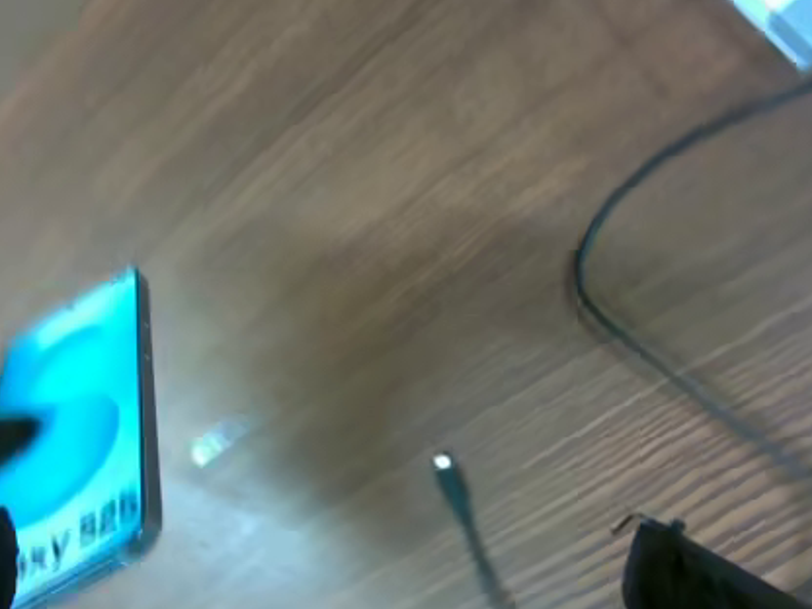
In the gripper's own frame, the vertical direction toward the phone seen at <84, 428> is down.
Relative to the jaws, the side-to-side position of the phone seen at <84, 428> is 3.1 inches left.
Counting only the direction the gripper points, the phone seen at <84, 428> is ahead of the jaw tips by 4.0 inches.
